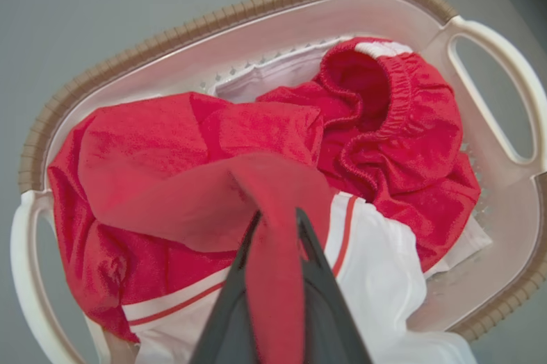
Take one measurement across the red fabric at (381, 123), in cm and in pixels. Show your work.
Actual size ≈ 15.7 cm
Opposite edges: (323, 57), (466, 222)
Apparent size = sqrt((466 - 323)^2 + (222 - 57)^2) = 218 px
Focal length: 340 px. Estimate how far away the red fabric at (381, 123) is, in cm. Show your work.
Depth = focal length * actual size / apparent size = 340 * 15.7 / 218 = 24.5 cm
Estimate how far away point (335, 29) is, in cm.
25.3
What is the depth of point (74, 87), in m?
0.197
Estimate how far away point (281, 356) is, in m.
0.065
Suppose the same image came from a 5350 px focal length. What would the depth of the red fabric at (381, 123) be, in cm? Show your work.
Depth = focal length * actual size / apparent size = 5350 * 15.7 / 218 = 385.3 cm
